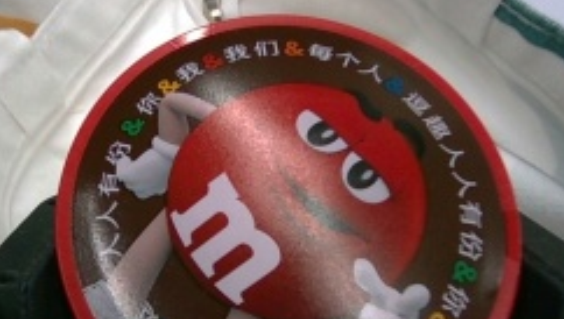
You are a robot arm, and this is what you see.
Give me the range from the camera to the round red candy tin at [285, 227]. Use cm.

8 centimetres.

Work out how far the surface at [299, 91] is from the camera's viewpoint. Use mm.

84 millimetres.

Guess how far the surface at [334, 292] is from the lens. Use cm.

7 centimetres.

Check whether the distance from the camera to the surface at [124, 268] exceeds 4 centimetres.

Yes.

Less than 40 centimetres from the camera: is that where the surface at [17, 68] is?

Yes.

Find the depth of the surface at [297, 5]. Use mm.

234 millimetres.

